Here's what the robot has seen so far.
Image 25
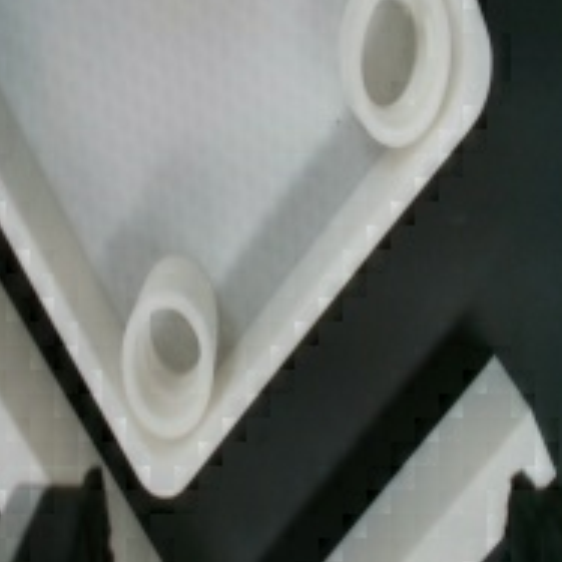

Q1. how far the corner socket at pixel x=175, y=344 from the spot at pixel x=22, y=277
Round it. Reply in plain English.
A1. The direct distance between the corner socket at pixel x=175, y=344 and the spot at pixel x=22, y=277 works out to 6 centimetres.

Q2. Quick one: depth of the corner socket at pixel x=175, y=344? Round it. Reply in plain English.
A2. Along the camera's viewing axis, the corner socket at pixel x=175, y=344 is 20 centimetres out.

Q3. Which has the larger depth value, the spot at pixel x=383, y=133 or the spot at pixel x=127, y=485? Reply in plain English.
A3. In this photo, of the spot at pixel x=383, y=133 and the spot at pixel x=127, y=485, the more distant one is the spot at pixel x=127, y=485.

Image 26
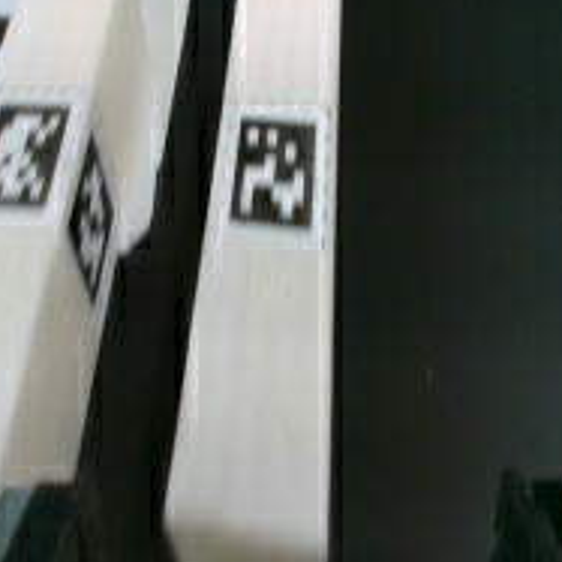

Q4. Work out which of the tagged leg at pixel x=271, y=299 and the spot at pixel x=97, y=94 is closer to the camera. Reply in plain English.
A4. Of the tagged leg at pixel x=271, y=299 and the spot at pixel x=97, y=94, the shallower in depth is the tagged leg at pixel x=271, y=299.

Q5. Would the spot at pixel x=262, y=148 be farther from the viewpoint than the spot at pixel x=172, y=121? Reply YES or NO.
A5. NO.

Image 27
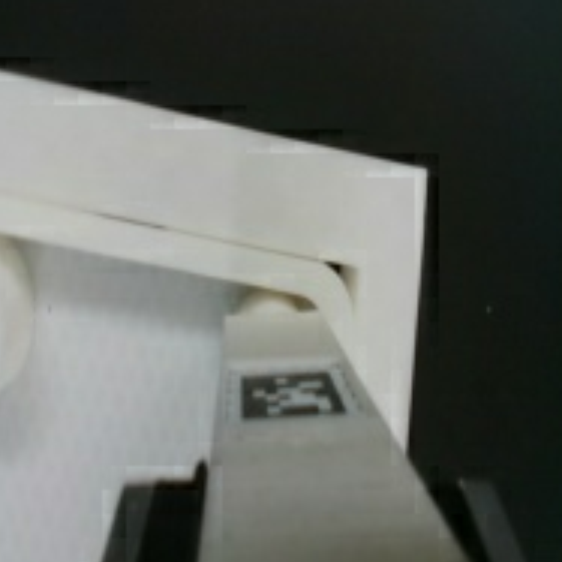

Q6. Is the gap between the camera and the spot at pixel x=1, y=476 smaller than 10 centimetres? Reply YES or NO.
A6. NO.

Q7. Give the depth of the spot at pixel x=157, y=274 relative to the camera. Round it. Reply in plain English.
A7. The spot at pixel x=157, y=274 sits 18 centimetres from the camera.

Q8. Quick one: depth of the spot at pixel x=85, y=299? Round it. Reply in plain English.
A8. The image puts the spot at pixel x=85, y=299 at a depth of 17 centimetres.

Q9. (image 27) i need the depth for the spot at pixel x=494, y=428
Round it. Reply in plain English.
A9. The range from the camera to the spot at pixel x=494, y=428 is 19 centimetres.

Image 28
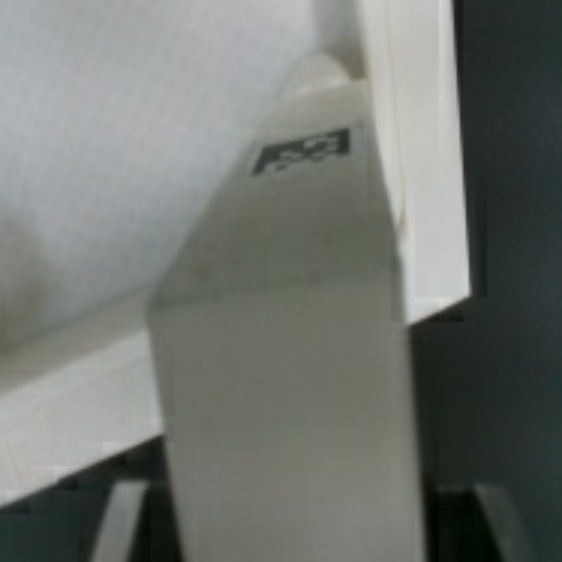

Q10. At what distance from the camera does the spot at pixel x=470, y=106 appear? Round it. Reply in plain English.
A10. Along the camera's viewing axis, the spot at pixel x=470, y=106 is 20 centimetres out.

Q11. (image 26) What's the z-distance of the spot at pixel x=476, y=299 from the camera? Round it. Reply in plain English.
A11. From where the picture was taken, the spot at pixel x=476, y=299 is about 14 centimetres away.

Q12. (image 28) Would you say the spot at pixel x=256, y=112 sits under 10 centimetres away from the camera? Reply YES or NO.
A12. NO.

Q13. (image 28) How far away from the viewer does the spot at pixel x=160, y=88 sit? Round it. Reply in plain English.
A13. The depth of the spot at pixel x=160, y=88 is 19 centimetres.

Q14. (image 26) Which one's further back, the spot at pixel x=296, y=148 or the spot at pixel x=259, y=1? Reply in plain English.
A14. For the spot at pixel x=296, y=148 versus the spot at pixel x=259, y=1, the deeper object is the spot at pixel x=259, y=1.

